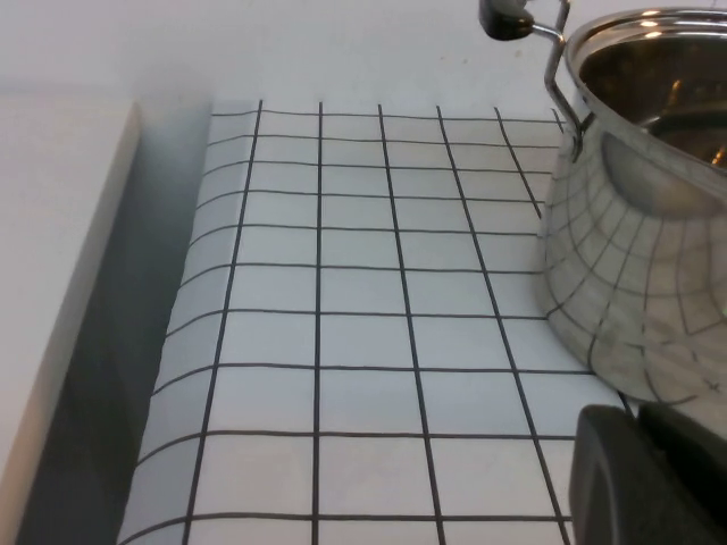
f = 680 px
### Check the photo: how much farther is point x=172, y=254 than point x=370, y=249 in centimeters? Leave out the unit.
24.5

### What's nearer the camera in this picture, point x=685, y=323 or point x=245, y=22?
point x=685, y=323

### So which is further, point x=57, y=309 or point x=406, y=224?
point x=406, y=224

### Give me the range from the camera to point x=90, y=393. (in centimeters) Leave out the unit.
65.8

